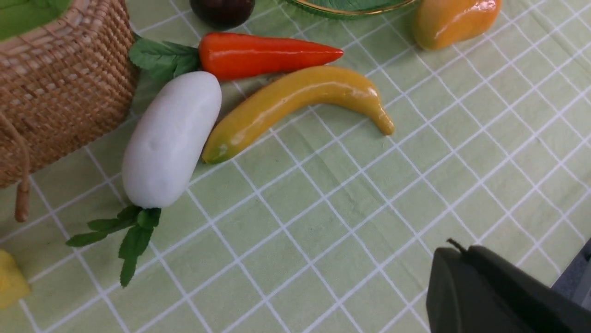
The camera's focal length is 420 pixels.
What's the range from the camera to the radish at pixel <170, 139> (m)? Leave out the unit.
0.31
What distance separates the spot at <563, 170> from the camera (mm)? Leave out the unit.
457
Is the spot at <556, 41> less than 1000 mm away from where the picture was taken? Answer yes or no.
yes
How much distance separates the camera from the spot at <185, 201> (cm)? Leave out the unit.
36
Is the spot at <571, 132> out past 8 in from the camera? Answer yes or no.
yes
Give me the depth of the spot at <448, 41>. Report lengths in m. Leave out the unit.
0.44
